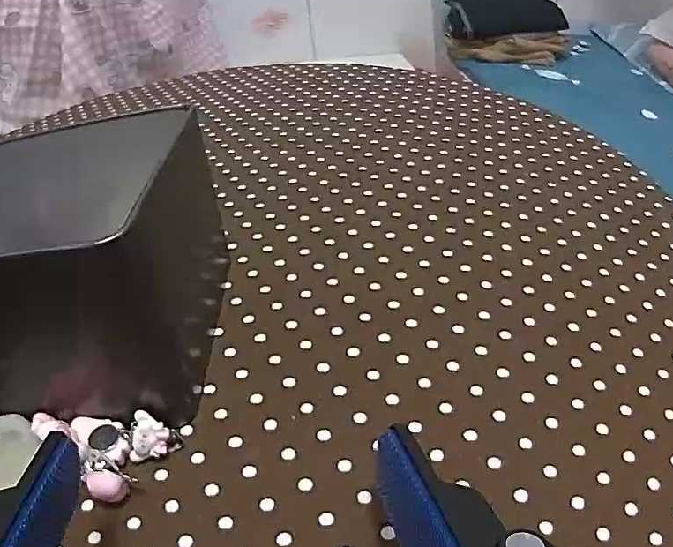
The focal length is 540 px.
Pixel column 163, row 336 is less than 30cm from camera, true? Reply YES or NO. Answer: YES
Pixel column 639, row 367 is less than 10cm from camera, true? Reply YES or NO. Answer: NO
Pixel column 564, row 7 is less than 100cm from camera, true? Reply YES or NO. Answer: NO
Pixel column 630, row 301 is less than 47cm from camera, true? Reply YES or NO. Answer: YES
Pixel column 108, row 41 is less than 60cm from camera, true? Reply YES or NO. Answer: NO
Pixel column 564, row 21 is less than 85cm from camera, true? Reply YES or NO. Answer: NO
